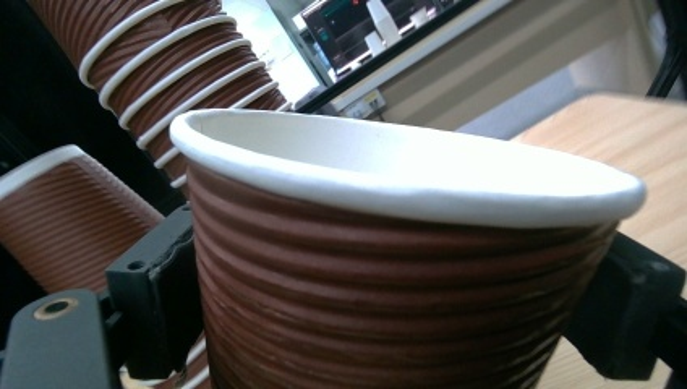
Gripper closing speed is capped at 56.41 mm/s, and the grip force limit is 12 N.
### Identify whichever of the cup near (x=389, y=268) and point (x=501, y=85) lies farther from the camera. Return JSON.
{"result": "point (x=501, y=85)"}

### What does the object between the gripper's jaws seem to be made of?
It seems to be made of paper or thin cardboard.

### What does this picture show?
A gripper holds a brown ribbed paper cup with a white rim, with a stack of similar cups and another cup behind it and a light wood surface to the right.

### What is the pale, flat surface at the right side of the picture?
A wooden tabletop

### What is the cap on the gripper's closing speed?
56.41 mm/s

